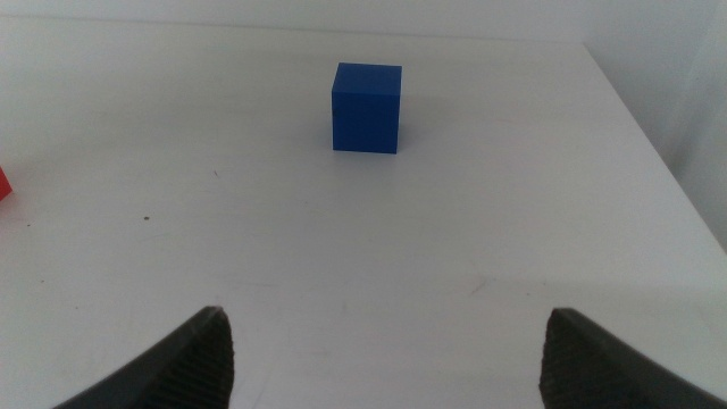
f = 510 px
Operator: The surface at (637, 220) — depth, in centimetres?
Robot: It's about 36.0 centimetres away.
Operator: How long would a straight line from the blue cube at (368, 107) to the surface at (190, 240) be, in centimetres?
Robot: About 15.9 centimetres, straight-line.
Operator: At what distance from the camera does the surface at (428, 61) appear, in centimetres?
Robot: Close to 56.8 centimetres.
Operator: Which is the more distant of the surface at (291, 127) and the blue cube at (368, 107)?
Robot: the surface at (291, 127)
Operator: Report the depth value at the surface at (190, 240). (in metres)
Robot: Roughly 0.331 metres.
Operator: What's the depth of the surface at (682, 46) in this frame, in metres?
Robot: Close to 0.621 metres.
